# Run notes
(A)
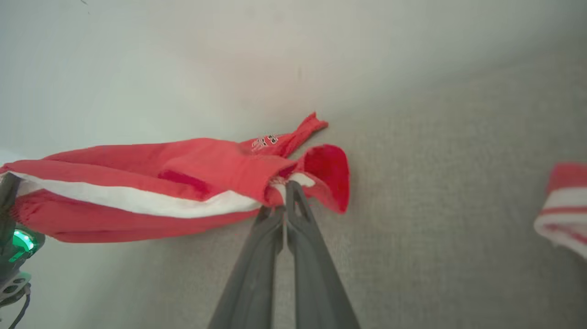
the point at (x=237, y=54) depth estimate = 0.293 meters
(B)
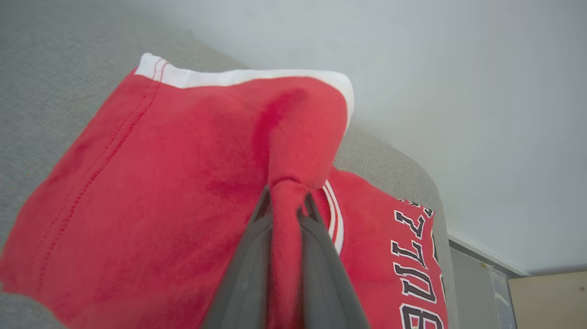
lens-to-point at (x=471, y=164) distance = 0.476 meters
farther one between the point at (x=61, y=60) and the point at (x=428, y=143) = The point at (x=428, y=143)
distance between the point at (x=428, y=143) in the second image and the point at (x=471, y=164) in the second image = 0.112 meters
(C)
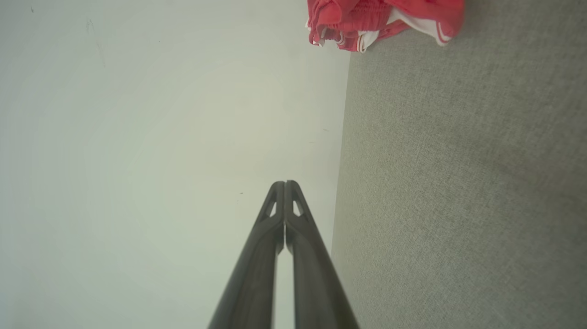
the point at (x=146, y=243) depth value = 0.700 meters
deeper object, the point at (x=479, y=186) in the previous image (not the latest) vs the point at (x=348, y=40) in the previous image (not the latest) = The point at (x=479, y=186) in the previous image (not the latest)
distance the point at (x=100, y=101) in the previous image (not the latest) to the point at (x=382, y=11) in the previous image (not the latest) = 0.367 meters
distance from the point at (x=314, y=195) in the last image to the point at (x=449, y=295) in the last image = 0.495 meters
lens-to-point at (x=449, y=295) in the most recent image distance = 0.166 meters
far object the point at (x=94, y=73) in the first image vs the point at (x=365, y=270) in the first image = The point at (x=94, y=73) in the first image
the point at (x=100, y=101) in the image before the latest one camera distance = 0.182 meters
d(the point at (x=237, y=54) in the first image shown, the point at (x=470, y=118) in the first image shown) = 0.273 meters
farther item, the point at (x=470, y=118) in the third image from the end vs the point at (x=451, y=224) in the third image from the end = The point at (x=470, y=118) in the third image from the end
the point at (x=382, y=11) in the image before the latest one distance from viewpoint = 0.315 meters
